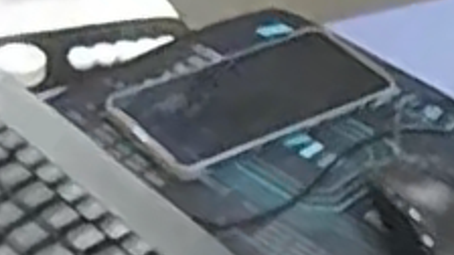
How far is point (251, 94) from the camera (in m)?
0.69
